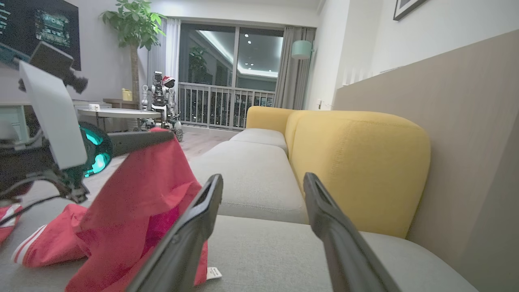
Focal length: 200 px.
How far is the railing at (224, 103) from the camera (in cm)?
401.5
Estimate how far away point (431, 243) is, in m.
0.552
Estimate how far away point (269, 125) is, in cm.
293.0
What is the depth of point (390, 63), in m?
1.389
